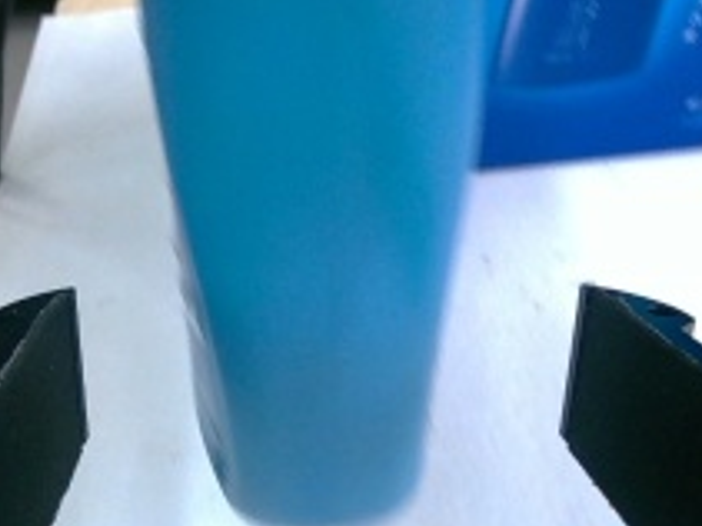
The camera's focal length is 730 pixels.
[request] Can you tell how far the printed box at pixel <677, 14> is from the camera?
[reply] 32.3cm
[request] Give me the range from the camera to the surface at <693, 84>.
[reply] 35.0cm
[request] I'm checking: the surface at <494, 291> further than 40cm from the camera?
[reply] No
